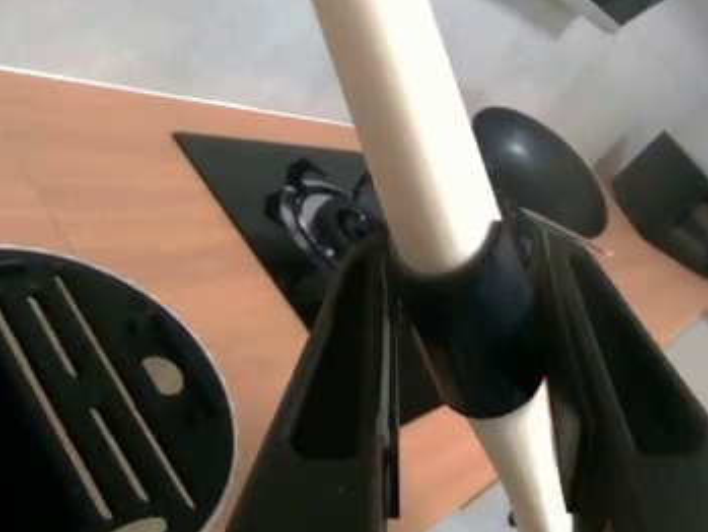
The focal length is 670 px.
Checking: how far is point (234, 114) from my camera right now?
around 948 millimeters

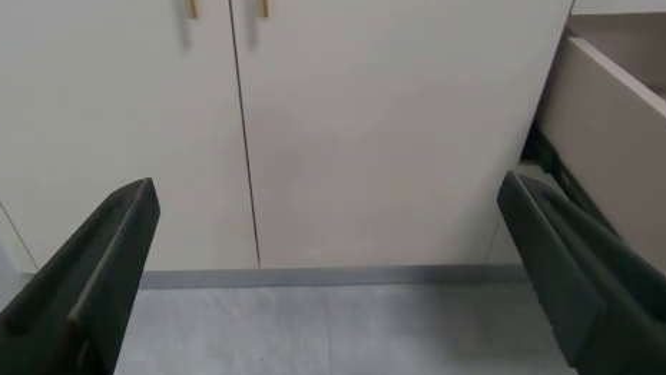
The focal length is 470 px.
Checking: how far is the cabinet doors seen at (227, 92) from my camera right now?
around 629 millimeters

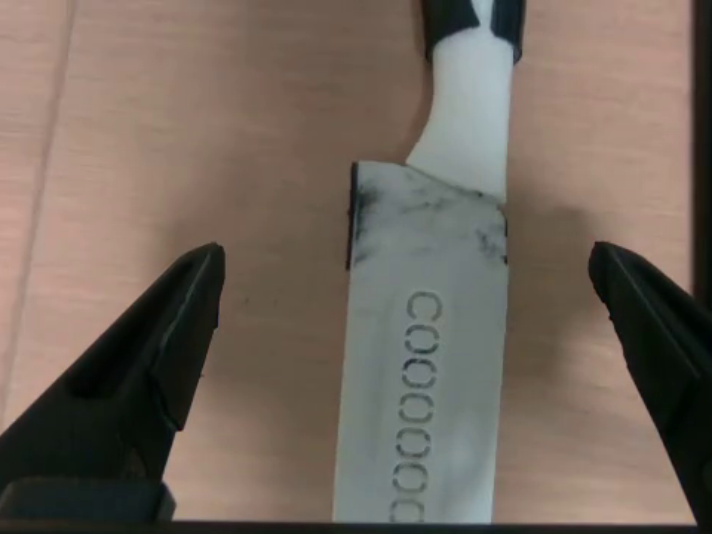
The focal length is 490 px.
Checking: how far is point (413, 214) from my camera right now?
around 145 millimeters

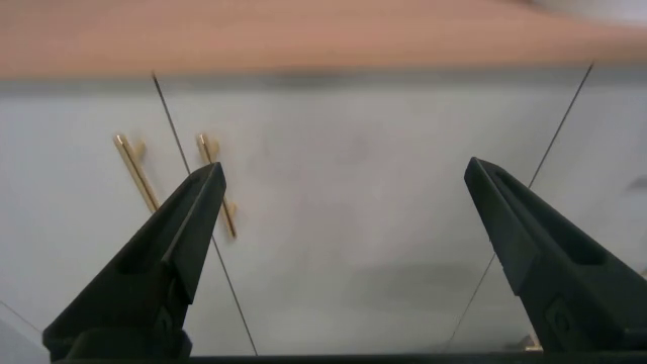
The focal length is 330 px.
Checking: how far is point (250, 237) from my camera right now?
around 439 millimeters

